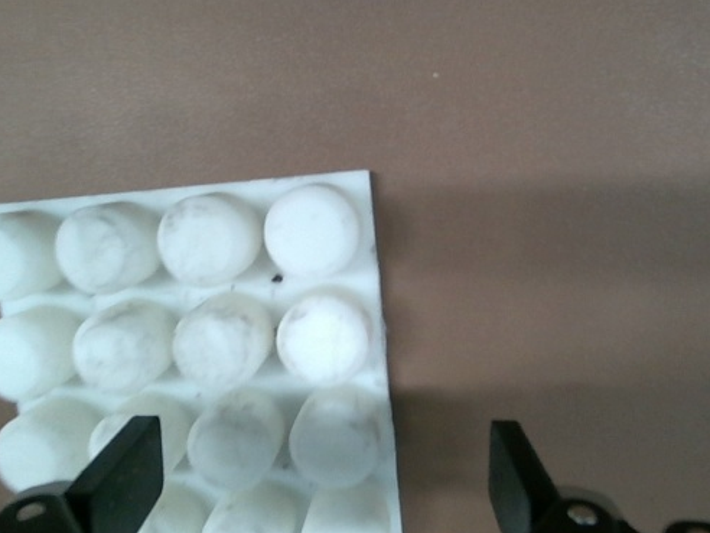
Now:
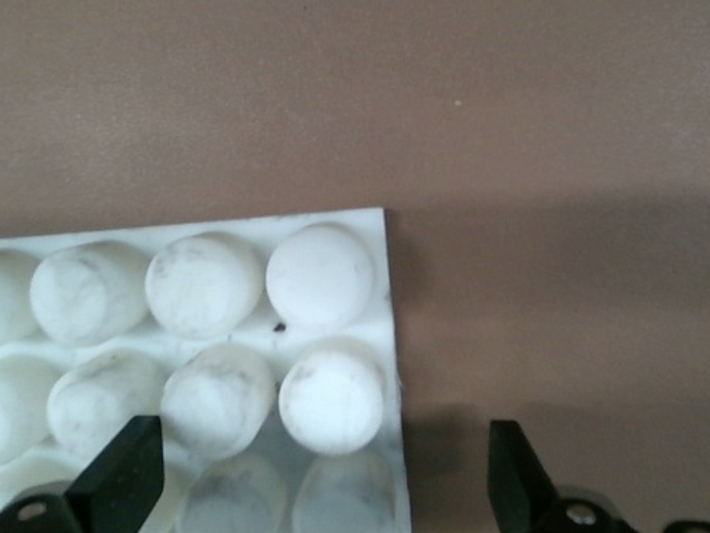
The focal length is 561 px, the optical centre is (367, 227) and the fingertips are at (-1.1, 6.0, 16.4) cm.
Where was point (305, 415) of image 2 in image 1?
[300, 351]
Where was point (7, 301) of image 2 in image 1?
[35, 255]
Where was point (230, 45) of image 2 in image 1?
[229, 23]
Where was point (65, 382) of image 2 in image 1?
[88, 324]
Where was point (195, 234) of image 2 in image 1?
[200, 194]
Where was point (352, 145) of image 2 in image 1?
[341, 114]
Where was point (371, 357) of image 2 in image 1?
[358, 302]
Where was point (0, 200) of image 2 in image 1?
[25, 166]
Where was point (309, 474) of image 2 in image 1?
[304, 404]
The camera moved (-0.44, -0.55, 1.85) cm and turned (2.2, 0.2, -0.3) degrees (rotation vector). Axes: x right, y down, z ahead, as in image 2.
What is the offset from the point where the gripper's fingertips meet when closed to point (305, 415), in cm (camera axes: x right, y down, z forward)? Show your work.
In image 1: (300, 351)
Lens distortion: small
Corrected for the turn = (300, 351) rotated by (-2.2, -0.2, 0.3) degrees = (297, 373)
Shift in y = 373 - 415 = -42 px
Pixels from centre = 373 - 227 = 146 px
Depth = (focal length · move down - pixels from centre · move ahead) / shift = (561 · (-0.55) - 146 · 1.85) / (-42) = (-308.55 - 270.1) / (-42) = -578.65 / (-42) = 13.8 cm
Right of the camera = (x - centre x) · depth / focal length = (305 - 367) · 13.8 / 561 = -1.5 cm
Down from the camera = (y - centre y) · depth / focal length = (415 - 227) · 13.8 / 561 = 4.6 cm
From the fingertips = (right, down, depth) - fingertips = (-1.5, 4.6, 13.8) - (-1.1, 6.0, 16.4) = (-0.4, -1.4, -2.6) cm
Would closing now pinch that exact spot? maybe
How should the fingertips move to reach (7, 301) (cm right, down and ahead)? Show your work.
In image 1: (35, 255)
Lens distortion: small
Corrected for the turn = (35, 255) rotated by (-2.2, -0.2, 0.3) degrees = (31, 275)
Shift in y = 275 - 301 = -26 px
Pixels from centre = 275 - 227 = 48 px
Depth = (focal length · move down - pixels from centre · move ahead) / shift = (561 · (-0.55) - 48 · 1.85) / (-26) = (-308.55 - 88.8) / (-26) = -397.35 / (-26) = 15.3 cm
Right of the camera = (x - centre x) · depth / focal length = (7 - 367) · 15.3 / 561 = -9.8 cm
Down from the camera = (y - centre y) · depth / focal length = (301 - 227) · 15.3 / 561 = 2.0 cm
From the fingertips = (right, down, depth) - fingertips = (-9.8, 2.0, 15.3) - (-1.1, 6.0, 16.4) = (-8.7, -4.0, -1.1) cm
Would closing now pinch that exact spot? no
